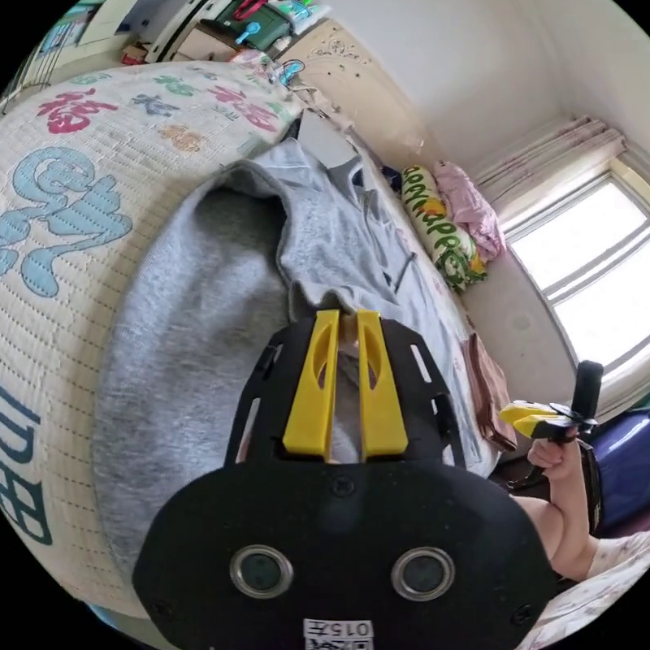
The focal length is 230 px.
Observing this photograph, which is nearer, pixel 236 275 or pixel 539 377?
pixel 236 275

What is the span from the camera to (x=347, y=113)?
1.474 metres

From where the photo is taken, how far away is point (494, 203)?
1567mm

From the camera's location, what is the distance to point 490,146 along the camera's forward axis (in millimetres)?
1594

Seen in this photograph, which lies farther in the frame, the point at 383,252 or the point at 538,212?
the point at 538,212

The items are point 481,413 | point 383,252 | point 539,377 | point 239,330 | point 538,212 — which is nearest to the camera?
point 239,330

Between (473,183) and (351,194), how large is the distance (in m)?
2.217

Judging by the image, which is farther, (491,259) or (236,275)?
(491,259)

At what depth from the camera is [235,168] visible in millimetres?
215

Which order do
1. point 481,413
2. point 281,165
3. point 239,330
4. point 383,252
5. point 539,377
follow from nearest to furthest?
point 239,330
point 281,165
point 383,252
point 481,413
point 539,377

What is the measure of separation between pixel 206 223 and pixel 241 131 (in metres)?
0.325

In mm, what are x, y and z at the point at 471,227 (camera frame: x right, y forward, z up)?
(1007, 1279, 665)

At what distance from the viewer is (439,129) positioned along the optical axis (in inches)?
61.73

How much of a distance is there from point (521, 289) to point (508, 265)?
24.5 centimetres

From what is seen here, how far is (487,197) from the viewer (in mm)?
1637

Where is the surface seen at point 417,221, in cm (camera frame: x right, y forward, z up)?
(67.1, 148.3, 76.0)

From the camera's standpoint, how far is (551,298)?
1.276 meters

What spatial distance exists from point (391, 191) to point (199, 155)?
5.644 ft

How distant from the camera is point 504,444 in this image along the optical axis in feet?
2.138

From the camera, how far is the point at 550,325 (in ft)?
3.645

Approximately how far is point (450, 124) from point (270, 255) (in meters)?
2.640

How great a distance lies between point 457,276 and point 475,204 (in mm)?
565

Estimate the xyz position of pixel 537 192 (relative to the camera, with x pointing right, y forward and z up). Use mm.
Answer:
(1876, 1233, 1167)
